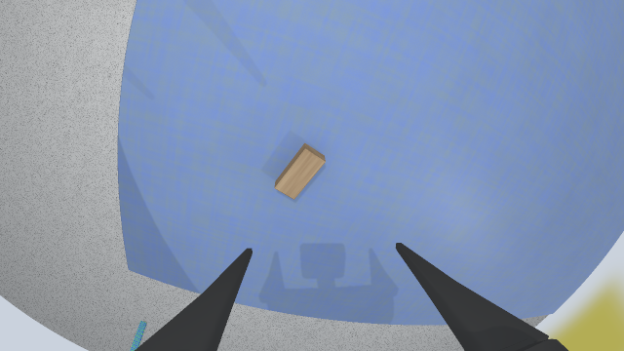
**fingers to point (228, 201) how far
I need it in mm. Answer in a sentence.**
From the end effector fingertips to point (228, 201) it is 115 mm.

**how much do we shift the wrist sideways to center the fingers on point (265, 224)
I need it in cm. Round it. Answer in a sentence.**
Compared with the fingertips, point (265, 224) sits off to the side by 5 cm to the left.

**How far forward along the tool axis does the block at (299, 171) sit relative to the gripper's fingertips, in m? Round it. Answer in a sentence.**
To be level with the block at (299, 171), the gripper must still advance 0.06 m.

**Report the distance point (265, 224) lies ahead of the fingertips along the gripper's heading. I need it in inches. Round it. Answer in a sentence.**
The approach depth from the fingertips to point (265, 224) is about 4 in.

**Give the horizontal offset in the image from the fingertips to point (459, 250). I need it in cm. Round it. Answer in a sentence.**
The lateral move that lines the hand up with point (459, 250) is 17 cm to the right.

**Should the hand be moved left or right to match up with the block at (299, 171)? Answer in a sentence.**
In this image, the block at (299, 171) sits on the gripper's left.

